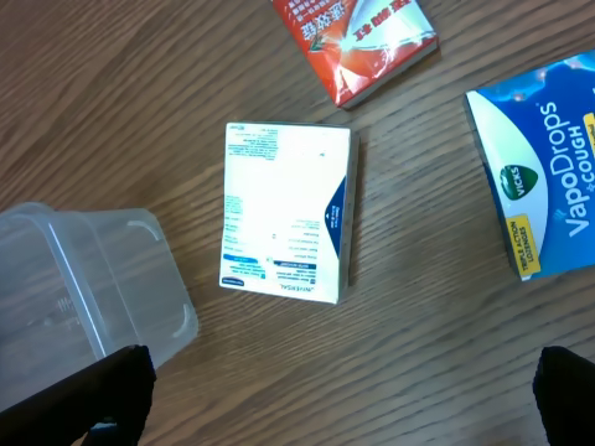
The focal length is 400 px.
In the end effector's own frame, reaching the box near (558, 119) takes a move of 118 mm right, 32 mm up and 148 mm forward.
The Euclidean distance from the gripper fingertips to the red packet near (362, 37) is 199 mm.
